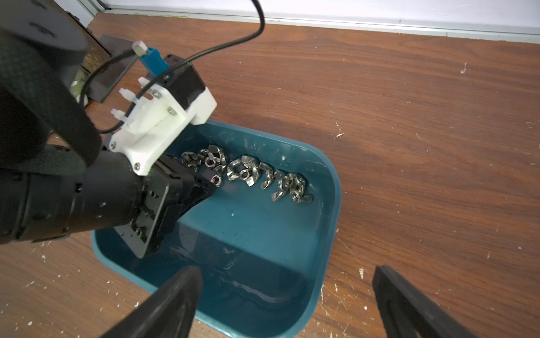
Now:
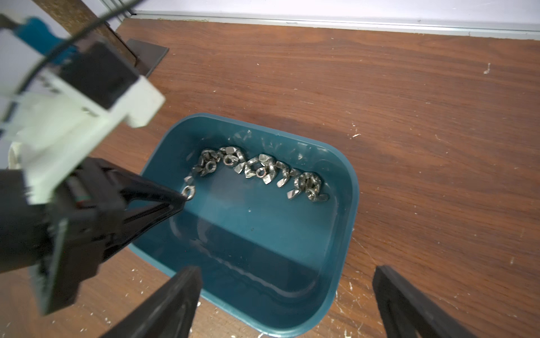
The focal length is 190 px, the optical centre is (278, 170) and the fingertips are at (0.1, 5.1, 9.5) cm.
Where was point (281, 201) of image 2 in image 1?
[265, 203]
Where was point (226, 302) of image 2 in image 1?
[205, 314]
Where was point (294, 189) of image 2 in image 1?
[278, 191]
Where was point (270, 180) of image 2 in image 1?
[253, 182]
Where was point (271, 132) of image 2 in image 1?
[253, 133]
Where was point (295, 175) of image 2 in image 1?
[278, 177]
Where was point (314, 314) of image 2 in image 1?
[299, 318]
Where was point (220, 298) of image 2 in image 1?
[199, 310]
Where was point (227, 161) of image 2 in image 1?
[209, 163]
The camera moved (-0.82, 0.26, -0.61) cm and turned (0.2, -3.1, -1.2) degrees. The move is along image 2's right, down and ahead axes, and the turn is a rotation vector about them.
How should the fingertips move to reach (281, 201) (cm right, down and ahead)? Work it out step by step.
Same point in image 1: (265, 203)
Lens distortion: small
Corrected for the turn = (265, 203) rotated by (-0.2, 3.1, 1.2) degrees = (275, 203)
Parallax in x = 275 - 281 = -6 px, too small to triangulate
Depth by eye ≈ 25.0 cm
Right of the camera ≈ 0.4 cm
Down from the camera ≈ 3.8 cm
Offset = (right, down, depth) - fingertips = (0.4, 3.8, 25.0) - (0.1, 5.1, 9.5) = (0.3, -1.3, 15.5) cm
Is that point where the fingertips would close? no
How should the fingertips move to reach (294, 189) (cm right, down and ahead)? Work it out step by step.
Same point in image 1: (278, 191)
Lens distortion: small
Corrected for the turn = (278, 191) rotated by (-0.2, 3.1, 1.2) degrees = (288, 192)
Parallax in x = 288 - 294 = -6 px, too small to triangulate
Depth by eye ≈ 24.5 cm
Right of the camera ≈ 2.2 cm
Down from the camera ≈ 2.3 cm
Offset = (right, down, depth) - fingertips = (2.2, 2.3, 24.5) - (0.1, 5.1, 9.5) = (2.1, -2.8, 15.0) cm
Is that point where the fingertips would close? no
